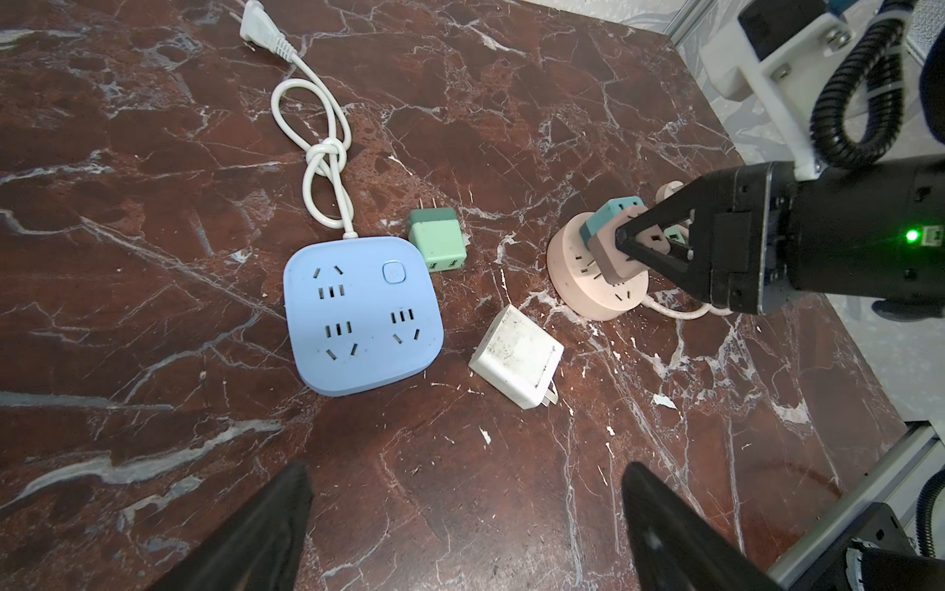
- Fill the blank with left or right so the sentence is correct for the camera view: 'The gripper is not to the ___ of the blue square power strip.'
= left
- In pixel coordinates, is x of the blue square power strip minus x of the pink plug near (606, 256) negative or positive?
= negative
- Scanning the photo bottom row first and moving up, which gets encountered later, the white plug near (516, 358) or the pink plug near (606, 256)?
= the pink plug
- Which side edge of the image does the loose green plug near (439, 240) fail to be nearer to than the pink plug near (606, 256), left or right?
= right
